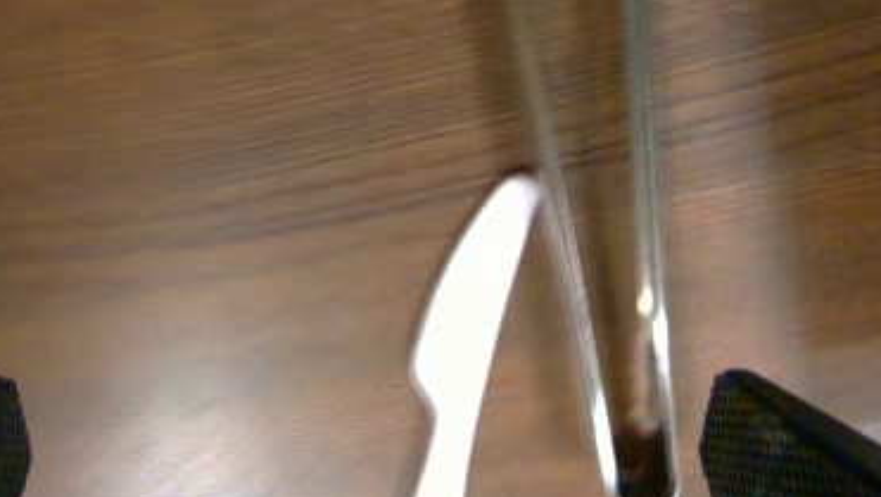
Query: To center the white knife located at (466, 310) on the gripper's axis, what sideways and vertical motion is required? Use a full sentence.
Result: To line the gripper up with the white knife located at (466, 310) in its own frame, it should move 0.031 meters right and 0.081 meters down.
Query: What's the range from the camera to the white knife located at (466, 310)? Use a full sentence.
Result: The distance from the camera to the white knife located at (466, 310) comes out to 0.242 meters.
